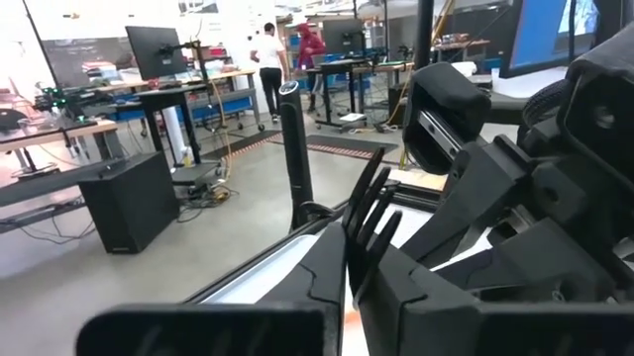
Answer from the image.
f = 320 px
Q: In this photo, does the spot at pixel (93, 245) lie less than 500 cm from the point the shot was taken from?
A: yes
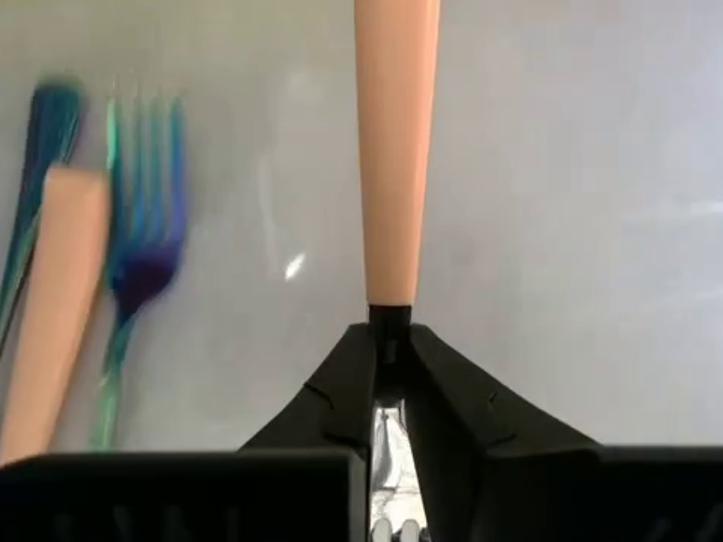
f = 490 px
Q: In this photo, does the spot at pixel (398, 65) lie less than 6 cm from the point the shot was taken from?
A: no
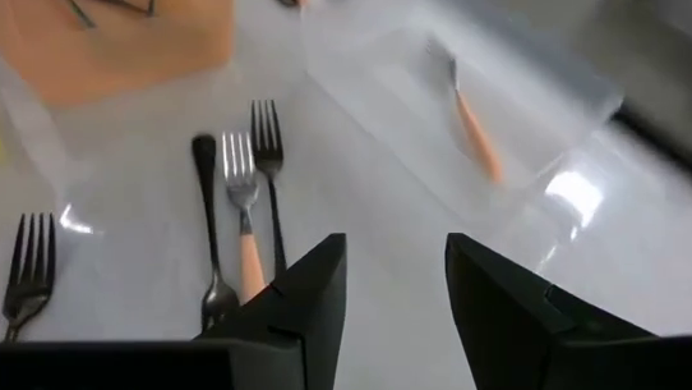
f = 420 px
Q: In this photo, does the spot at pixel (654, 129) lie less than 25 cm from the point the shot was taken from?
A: no
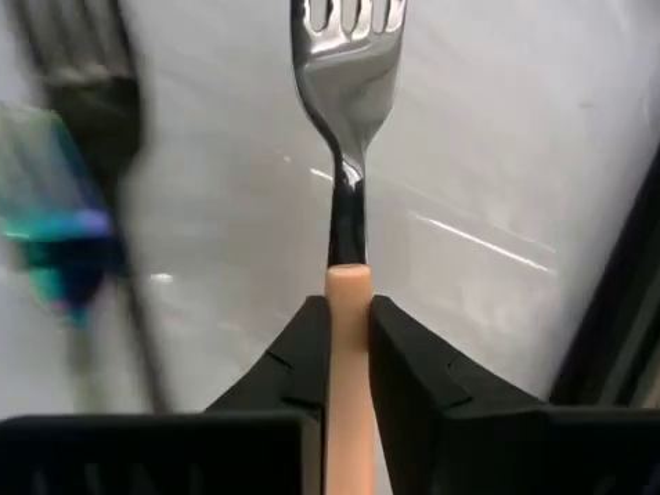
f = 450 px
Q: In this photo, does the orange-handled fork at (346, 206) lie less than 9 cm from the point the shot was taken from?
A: no
